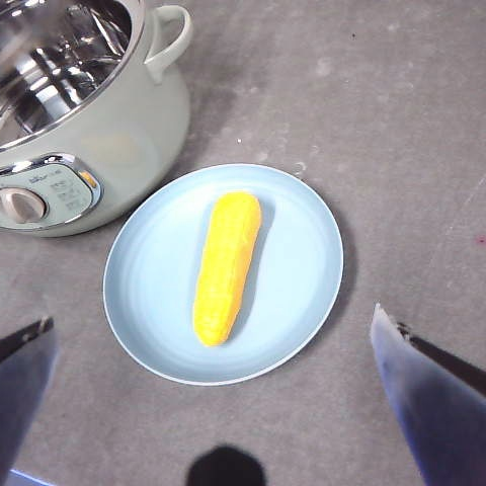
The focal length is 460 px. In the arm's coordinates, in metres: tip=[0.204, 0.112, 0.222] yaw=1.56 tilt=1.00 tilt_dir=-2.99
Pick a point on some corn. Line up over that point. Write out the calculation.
Corn: at (228, 267)
Where the gripper would land: (292, 460)
Offset right in the picture ≈ -0.032 m
Offset up in the picture ≈ 0.127 m
Picture right, in the arm's axes = (cos(yaw), sin(yaw)) = (cos(1.56), sin(1.56)) = (0.011, 1.000)
Picture up, in the arm's axes = (-sin(yaw), cos(yaw)) = (-1.000, 0.011)
Move = offset right × picture right + offset up × picture up = -0.032 × (0.011, 1.000) + 0.127 × (-1.000, 0.011) = (-0.127, -0.031) m
Target = tip + move = (0.204, 0.112) + (-0.127, -0.031) = (0.077, 0.081) m
Length of the move = √((-0.127)² + (-0.031)²) = 0.131 m
Lined up before moving (within 0.02 m)? 0.131 ≥ 0.02, so no
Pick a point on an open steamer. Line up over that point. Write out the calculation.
Open steamer: at (124, 131)
Where the gripper would land: (292, 460)
Offset right in the picture ≈ -0.105 m
Offset up in the picture ≈ 0.231 m
Picture right, in the arm's axes = (cos(yaw), sin(yaw)) = (cos(1.56), sin(1.56)) = (0.011, 1.000)
Picture up, in the arm's axes = (-sin(yaw), cos(yaw)) = (-1.000, 0.011)
Move = offset right × picture right + offset up × picture up = -0.105 × (0.011, 1.000) + 0.231 × (-1.000, 0.011) = (-0.232, -0.102) m
Target = tip + move = (0.204, 0.112) + (-0.232, -0.102) = (-0.028, 0.010) m
Length of the move = √((-0.232)² + (-0.102)²) = 0.253 m
Lined up before moving (within 0.02 m)? 0.253 ≥ 0.02, so no
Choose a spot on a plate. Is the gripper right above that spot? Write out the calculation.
Plate: at (297, 218)
Where the gripper would land: (292, 460)
Offset right in the picture ≈ 0.022 m
Offset up in the picture ≈ 0.183 m
Picture right, in the arm's axes = (cos(yaw), sin(yaw)) = (cos(1.56), sin(1.56)) = (0.011, 1.000)
Picture up, in the arm's axes = (-sin(yaw), cos(yaw)) = (-1.000, 0.011)
Move = offset right × picture right + offset up × picture up = 0.022 × (0.011, 1.000) + 0.183 × (-1.000, 0.011) = (-0.183, 0.024) m
Target = tip + move = (0.204, 0.112) + (-0.183, 0.024) = (0.021, 0.136) m
Length of the move = √((-0.183)² + 0.024²) = 0.185 m
Lined up (within 0.02 m)? 0.185 ≥ 0.02, so no
